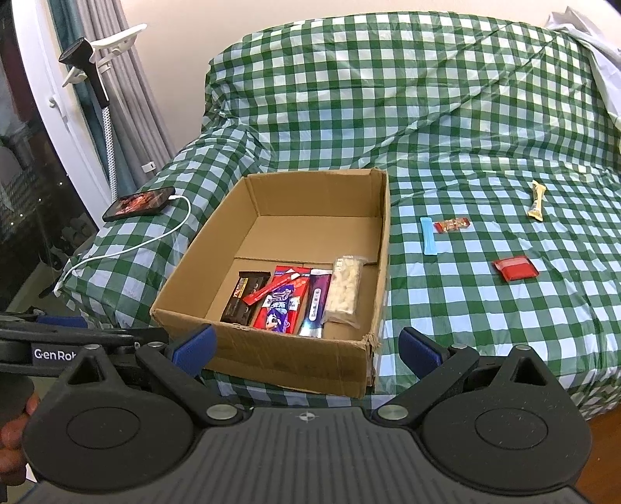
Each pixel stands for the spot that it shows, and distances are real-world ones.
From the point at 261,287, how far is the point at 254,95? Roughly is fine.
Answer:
roughly 59 centimetres
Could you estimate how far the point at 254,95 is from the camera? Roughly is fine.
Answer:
roughly 73 centimetres
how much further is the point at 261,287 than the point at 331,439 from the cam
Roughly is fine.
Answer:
roughly 40 centimetres
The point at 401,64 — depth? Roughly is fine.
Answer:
roughly 61 centimetres
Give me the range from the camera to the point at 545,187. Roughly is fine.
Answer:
roughly 54 centimetres
